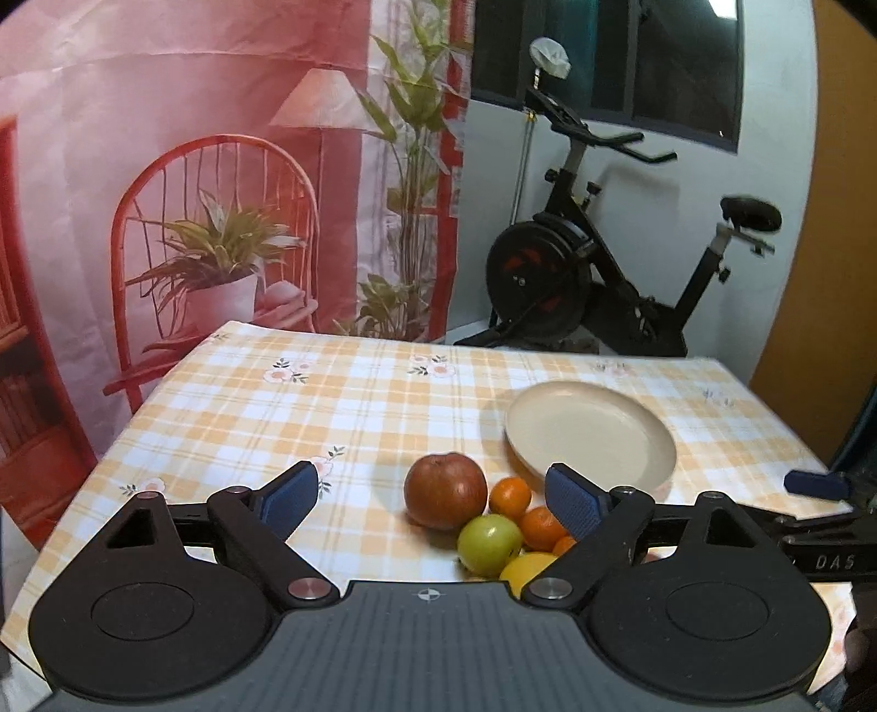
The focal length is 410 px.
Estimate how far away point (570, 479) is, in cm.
12.4
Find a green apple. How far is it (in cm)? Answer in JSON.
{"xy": [491, 540], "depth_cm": 27.0}
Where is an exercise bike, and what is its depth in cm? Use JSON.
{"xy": [543, 290], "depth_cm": 146.5}
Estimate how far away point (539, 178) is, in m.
1.63
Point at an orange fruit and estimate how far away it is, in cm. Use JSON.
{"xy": [510, 495], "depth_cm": 32.3}
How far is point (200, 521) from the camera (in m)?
0.09
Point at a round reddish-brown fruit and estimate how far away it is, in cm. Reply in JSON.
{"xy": [445, 488], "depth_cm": 29.6}
